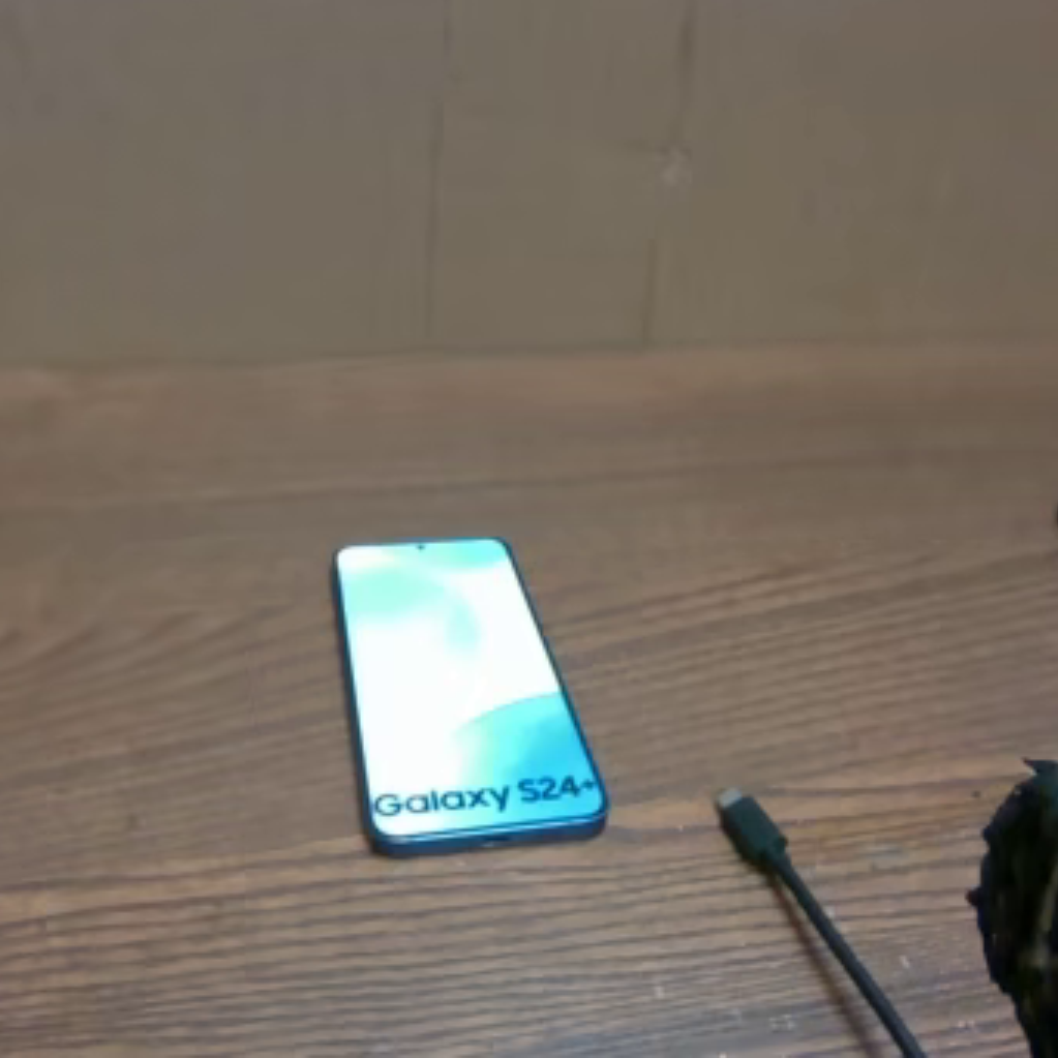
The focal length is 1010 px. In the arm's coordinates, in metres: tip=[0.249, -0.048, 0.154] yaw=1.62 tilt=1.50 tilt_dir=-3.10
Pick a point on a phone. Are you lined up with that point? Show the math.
Phone: pixel (482, 777)
Going straight down, the gripper lands: below the image
Error right in the image ~ 0.023 m
Error up in the image ~ 0.165 m
Image right, in the arm's axes = (cos(yaw), sin(yaw)) = (cos(1.62), sin(1.62)) = (-0.049, 0.999)
Image up, in the arm's axes = (-sin(yaw), cos(yaw)) = (-0.999, -0.049)
Move = error right * image right + error up * image up = 0.023 * (-0.049, 0.999) + 0.165 * (-0.999, -0.049) = (-0.166, 0.015) m
Goal = tip + move = (0.249, -0.048) + (-0.166, 0.015) = (0.083, -0.033) m
Distance to move = sqrt((-0.166)**2 + 0.015**2) = 0.167 m
Lined up (within 0.02 m)? 0.167 >= 0.02, so no
